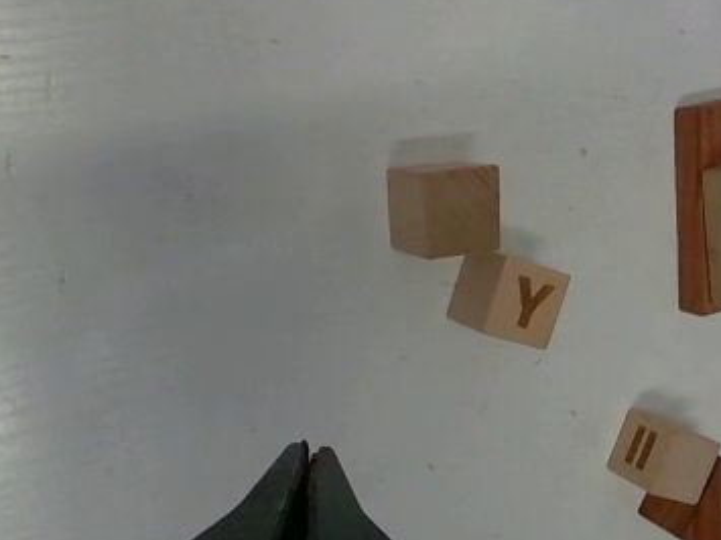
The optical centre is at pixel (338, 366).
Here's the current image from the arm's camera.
> Find the reddish wedge in the camera frame (x right, y down, z forward) and report its coordinates in cm.
[16.1, 6.7, 35.8]
